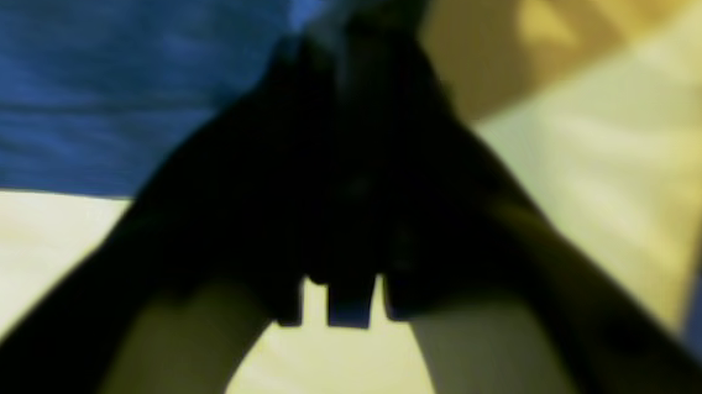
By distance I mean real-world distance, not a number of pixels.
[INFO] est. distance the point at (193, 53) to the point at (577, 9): 9.7cm
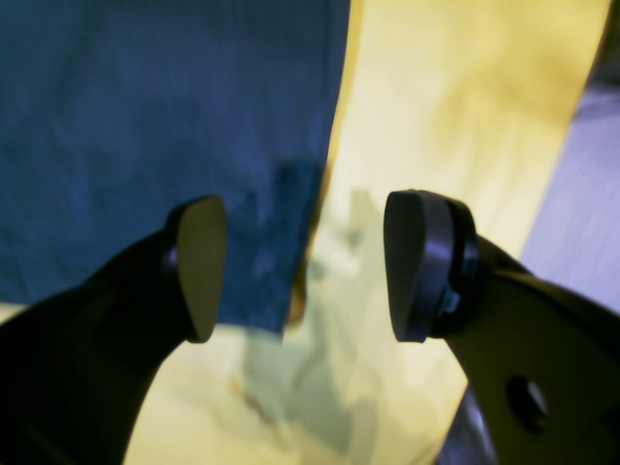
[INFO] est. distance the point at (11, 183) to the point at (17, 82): 5.3cm
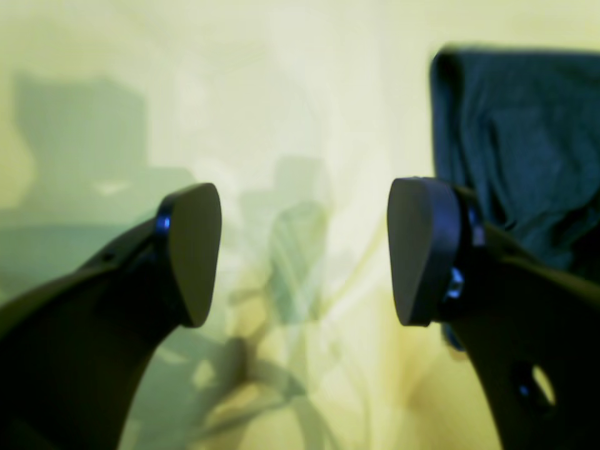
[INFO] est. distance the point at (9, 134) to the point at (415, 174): 17.6cm
